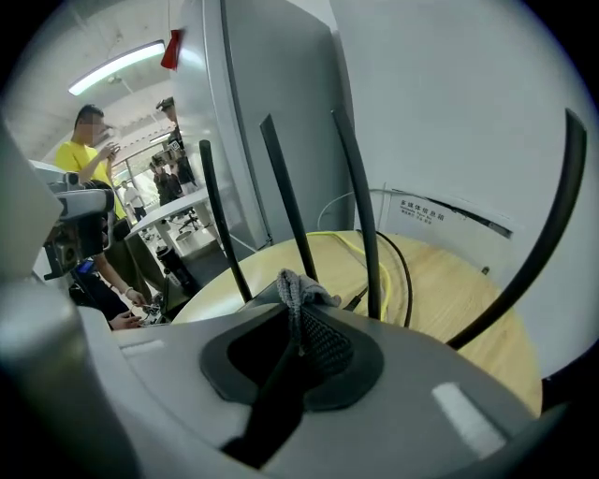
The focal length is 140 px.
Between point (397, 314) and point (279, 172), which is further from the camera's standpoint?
point (397, 314)

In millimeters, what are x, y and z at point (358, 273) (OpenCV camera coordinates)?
(98, 62, 218)

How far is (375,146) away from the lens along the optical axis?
28.5 centimetres

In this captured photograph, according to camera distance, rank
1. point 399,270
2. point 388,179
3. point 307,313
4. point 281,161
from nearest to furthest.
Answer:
point 307,313, point 281,161, point 399,270, point 388,179

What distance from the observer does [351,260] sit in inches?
9.62

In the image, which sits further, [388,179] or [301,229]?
[388,179]

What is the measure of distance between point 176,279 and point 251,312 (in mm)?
655

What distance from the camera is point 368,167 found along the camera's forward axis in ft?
1.085

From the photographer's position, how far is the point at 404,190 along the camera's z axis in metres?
0.275

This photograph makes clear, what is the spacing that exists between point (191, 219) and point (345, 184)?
2.656 m

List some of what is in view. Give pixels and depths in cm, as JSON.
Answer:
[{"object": "small grey cloth", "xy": [291, 285], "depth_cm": 10.7}]

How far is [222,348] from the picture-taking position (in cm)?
4.6

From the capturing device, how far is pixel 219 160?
26.0 centimetres

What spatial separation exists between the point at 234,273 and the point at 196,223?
8.877 feet

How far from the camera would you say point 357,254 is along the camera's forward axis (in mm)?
251

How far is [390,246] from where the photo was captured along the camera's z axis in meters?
0.250

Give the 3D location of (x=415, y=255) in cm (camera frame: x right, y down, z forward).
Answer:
(22.0, 3.8, 22.3)

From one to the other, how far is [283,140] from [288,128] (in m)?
0.041
